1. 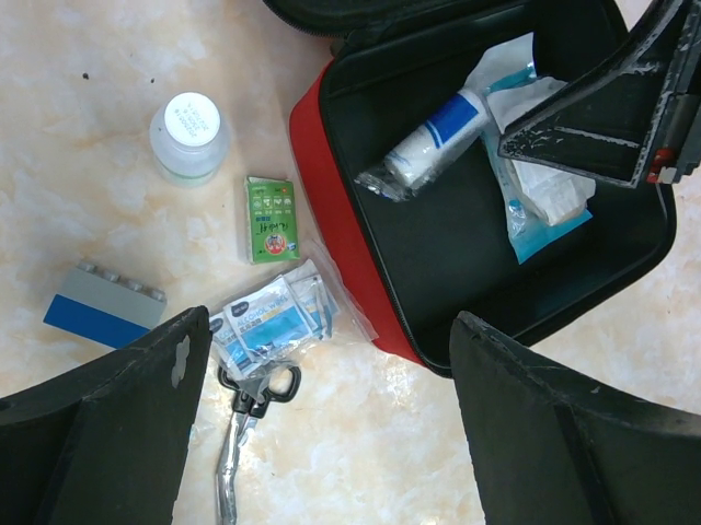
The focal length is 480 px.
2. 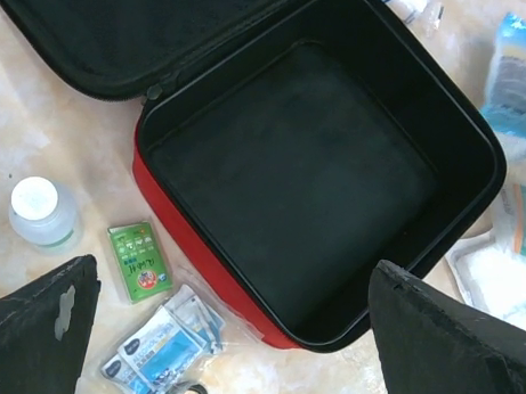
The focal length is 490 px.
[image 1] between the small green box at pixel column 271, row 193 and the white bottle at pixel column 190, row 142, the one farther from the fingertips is the small green box.
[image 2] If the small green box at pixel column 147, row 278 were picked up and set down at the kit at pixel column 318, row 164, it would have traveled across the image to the right.
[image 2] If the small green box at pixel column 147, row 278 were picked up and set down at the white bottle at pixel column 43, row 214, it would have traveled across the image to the left.
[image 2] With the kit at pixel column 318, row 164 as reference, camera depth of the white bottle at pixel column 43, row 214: closer.
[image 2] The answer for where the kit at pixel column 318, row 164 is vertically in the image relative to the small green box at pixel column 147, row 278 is up.
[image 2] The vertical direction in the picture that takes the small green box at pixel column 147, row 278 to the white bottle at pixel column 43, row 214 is up.
